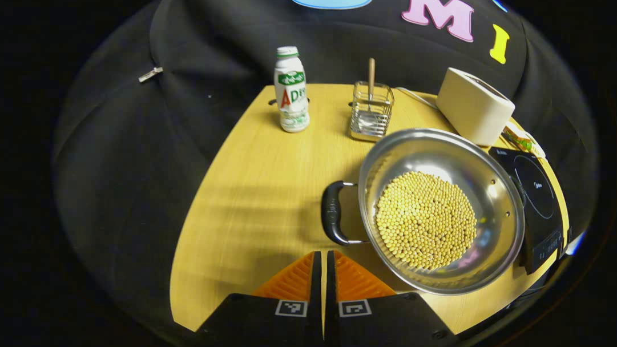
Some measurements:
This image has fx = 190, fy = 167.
Can you measure the surface at (234,136) to the wooden-handled utensil at (371,74), in millimetres?
334 mm
The white drink bottle at (291,91) or the surface at (366,289), farther from camera?
the white drink bottle at (291,91)
What distance is the wooden-handled utensil at (371,74) from the camera at, in millimetres?
320 mm
What's the depth of the surface at (482,176) in this frame, in millimetres?
215 mm
Estimate the distance that separates the white drink bottle at (291,91) and the white toaster at (475,107). I need it in millimetres.
416 mm
Okay, the surface at (465,114) versus the white toaster at (475,107): which one's closer to the camera?
the white toaster at (475,107)
